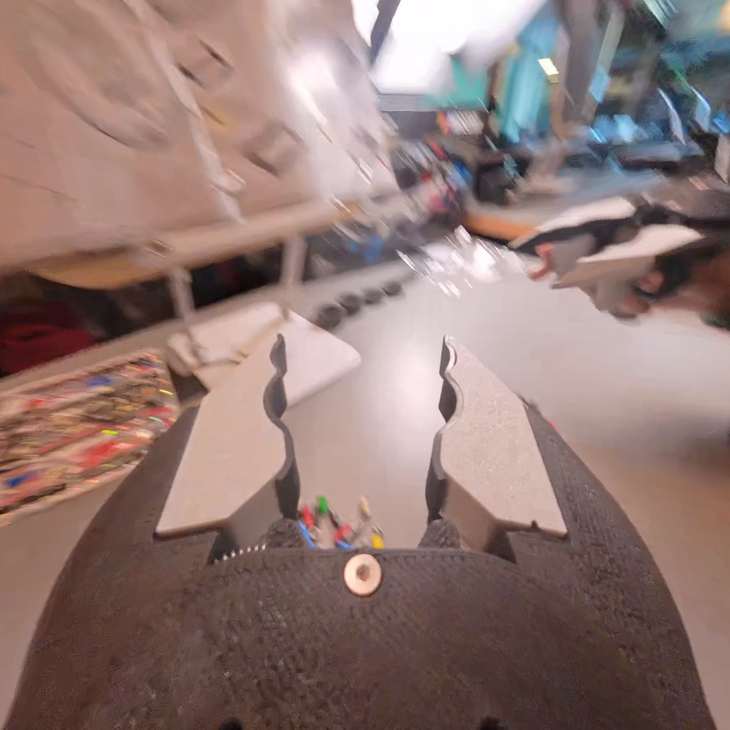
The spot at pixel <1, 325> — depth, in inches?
About 53.9 inches from the camera.
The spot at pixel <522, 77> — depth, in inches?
Close to 147.4 inches.
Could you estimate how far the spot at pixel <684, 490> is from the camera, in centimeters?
Maybe 24.1 centimeters.
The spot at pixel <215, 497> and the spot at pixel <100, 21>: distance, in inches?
My estimate is 11.7 inches.
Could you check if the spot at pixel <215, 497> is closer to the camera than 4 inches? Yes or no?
Yes
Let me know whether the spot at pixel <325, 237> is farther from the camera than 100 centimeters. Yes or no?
No
